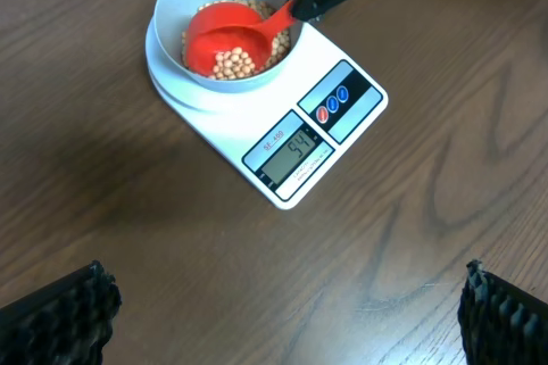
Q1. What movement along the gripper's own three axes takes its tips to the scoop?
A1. 4.6 cm to the left, then 4.1 cm up, then 20.9 cm forward.

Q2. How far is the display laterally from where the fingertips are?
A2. 0.9 cm to the right.

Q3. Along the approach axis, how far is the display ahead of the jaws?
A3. Roughly 23.8 cm.

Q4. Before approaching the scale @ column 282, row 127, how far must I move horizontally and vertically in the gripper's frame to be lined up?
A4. 0.8 cm to the left, then 5.0 cm down.

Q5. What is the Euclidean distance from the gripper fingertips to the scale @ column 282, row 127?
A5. Roughly 25.0 cm.

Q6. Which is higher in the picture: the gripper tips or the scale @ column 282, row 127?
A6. The scale @ column 282, row 127.

